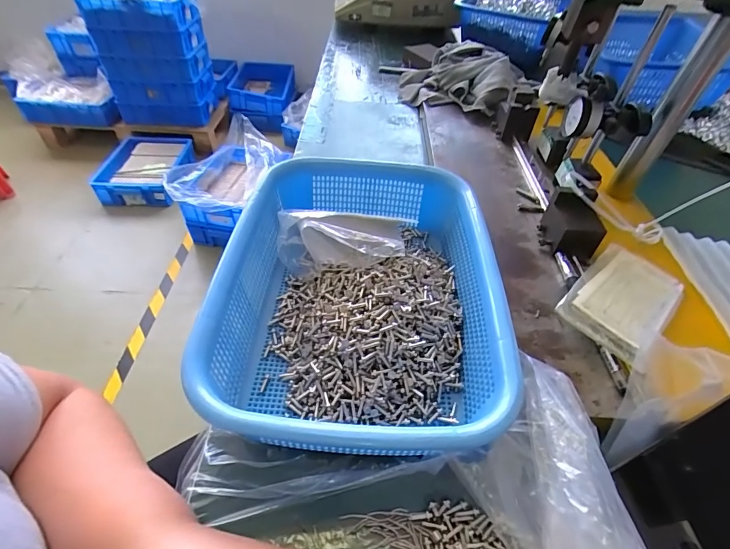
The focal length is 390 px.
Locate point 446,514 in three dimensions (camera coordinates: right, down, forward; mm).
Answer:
(51, 151, 248)

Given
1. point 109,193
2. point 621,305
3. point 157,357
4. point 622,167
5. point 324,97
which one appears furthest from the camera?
point 109,193

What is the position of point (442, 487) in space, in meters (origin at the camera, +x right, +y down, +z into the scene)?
(0.051, 0.138, 0.256)

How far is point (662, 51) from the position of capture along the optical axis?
57.3 cm

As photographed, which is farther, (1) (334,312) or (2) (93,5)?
(2) (93,5)

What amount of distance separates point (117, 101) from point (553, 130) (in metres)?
2.398

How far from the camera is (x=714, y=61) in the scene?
369 mm

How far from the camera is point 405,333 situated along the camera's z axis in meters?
0.305

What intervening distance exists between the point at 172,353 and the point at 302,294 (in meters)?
1.035

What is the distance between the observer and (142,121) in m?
2.173

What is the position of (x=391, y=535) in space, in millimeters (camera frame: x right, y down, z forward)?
(16, 159, 241)

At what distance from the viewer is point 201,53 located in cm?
216.1

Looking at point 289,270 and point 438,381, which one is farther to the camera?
point 289,270

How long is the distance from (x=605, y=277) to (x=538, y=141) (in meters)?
0.253

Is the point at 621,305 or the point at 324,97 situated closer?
the point at 621,305

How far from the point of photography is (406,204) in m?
0.431

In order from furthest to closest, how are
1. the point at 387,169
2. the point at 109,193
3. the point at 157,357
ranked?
the point at 109,193, the point at 157,357, the point at 387,169

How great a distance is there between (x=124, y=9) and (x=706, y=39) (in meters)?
2.429

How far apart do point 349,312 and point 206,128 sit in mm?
2109

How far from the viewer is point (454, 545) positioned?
236 millimetres

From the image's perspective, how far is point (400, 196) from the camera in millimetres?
426

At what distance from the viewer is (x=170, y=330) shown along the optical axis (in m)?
1.286

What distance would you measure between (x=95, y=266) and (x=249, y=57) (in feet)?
5.352
